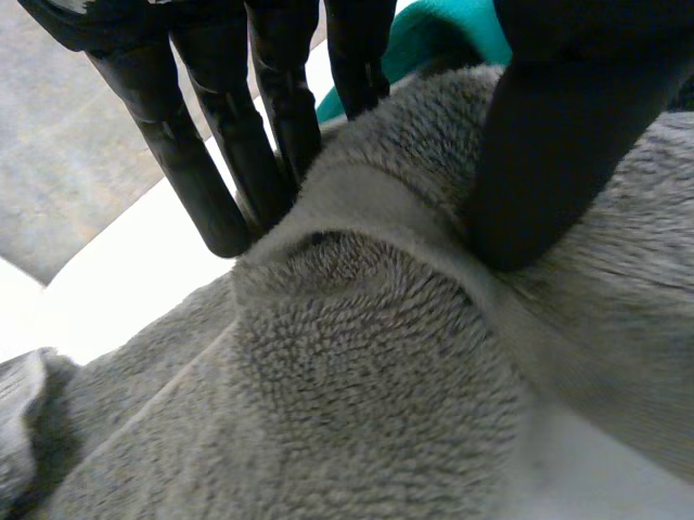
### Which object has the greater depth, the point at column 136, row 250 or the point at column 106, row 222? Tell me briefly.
the point at column 106, row 222

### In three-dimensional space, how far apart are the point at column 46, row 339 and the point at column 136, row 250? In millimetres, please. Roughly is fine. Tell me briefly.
Looks like 109 mm.

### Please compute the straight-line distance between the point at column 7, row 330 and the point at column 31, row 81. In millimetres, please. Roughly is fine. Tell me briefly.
Just about 281 mm.

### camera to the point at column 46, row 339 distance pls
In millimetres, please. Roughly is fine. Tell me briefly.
The point at column 46, row 339 sits about 379 mm away.

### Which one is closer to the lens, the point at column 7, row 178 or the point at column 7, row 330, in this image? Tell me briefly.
The closer one is the point at column 7, row 330.

